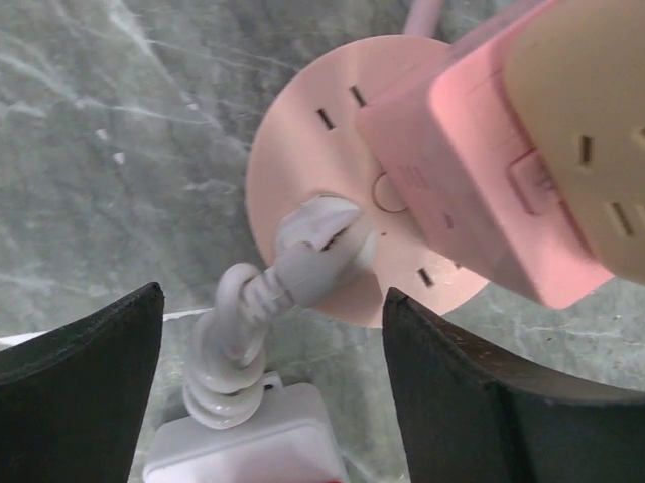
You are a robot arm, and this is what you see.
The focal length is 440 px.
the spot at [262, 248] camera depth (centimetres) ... 15.6
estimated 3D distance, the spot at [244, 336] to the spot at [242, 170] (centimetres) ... 7.0
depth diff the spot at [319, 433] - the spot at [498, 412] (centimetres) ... 10.7
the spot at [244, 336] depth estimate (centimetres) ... 13.4
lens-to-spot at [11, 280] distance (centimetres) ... 17.1
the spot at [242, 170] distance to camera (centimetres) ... 17.2
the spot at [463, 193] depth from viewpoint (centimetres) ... 9.7
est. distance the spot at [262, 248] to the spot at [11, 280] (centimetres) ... 11.0
